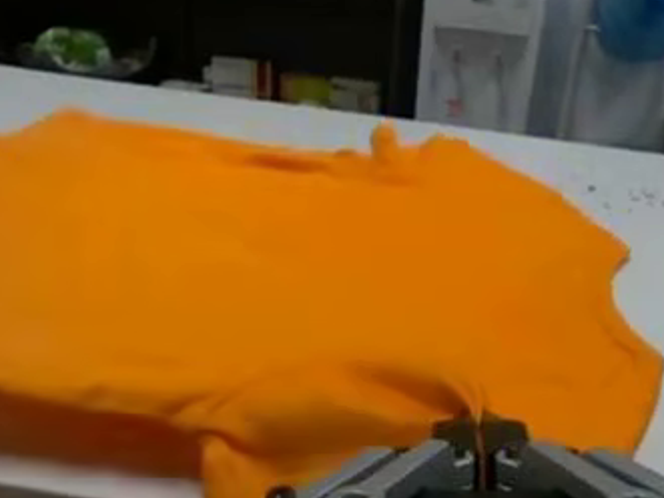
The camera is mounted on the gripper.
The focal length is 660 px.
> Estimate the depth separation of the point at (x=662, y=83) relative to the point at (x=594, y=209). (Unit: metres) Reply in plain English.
1.301 m farther.
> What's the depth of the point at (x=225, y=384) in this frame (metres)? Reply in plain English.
Estimated at 0.311 m.
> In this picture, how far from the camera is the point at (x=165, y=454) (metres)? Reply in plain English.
Depth: 0.303 m.
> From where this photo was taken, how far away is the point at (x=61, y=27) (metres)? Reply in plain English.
Its depth is about 2.305 m.
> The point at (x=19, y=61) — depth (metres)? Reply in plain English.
2.192 m from the camera.
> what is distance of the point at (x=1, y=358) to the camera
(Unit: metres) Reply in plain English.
Roughly 0.329 m from the viewpoint.
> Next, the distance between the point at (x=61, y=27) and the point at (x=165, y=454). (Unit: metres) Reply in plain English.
Best guess: 2.289 m.
